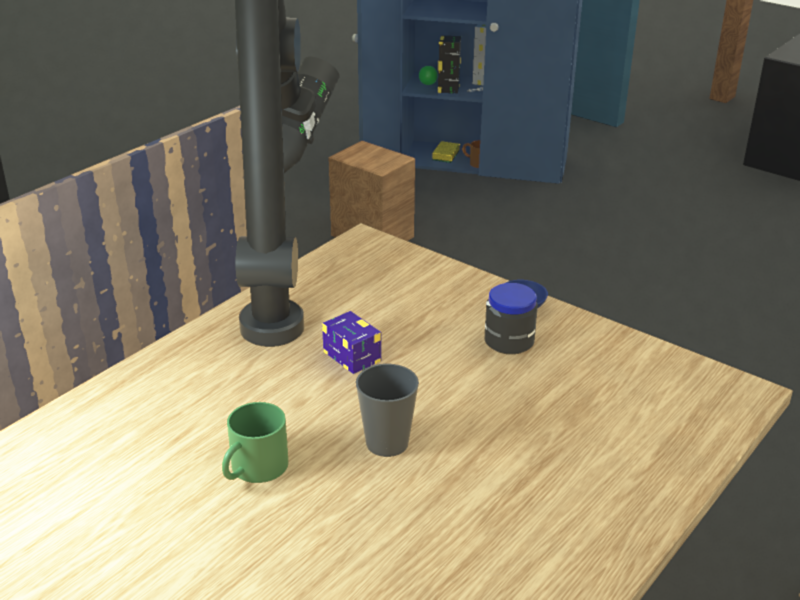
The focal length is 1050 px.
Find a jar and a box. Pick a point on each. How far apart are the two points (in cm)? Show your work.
Jar: pixel (511, 318), depth: about 168.6 cm
Box: pixel (352, 342), depth: about 165.5 cm
Difference across the image: about 25.8 cm
Depth difference = 168.6 - 165.5 = 3.1 cm
Distance = sqrt(difference across the image^2 + depth difference^2) = sqrt(25.8^2 + 3.1^2) = 26.0 cm
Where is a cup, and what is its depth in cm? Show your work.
Pixel: (387, 415)
Edge pixels: (387, 364), (387, 456)
Size in the image = 456 - 364 = 92 px
Physical size: about 13.2 cm
Depth = focal length * physical size / size in the image = 1050 * 13.2 / 92 = 150.7 cm
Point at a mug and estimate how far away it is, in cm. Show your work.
Pixel: (256, 451)
Edge pixels: (255, 402), (255, 482)
Size in the image = 482 - 402 = 80 px
Physical size: about 11.3 cm
Depth = focal length * physical size / size in the image = 1050 * 11.3 / 80 = 148.3 cm
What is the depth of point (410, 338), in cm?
176.9
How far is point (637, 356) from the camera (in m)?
1.729
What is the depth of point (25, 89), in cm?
443.5
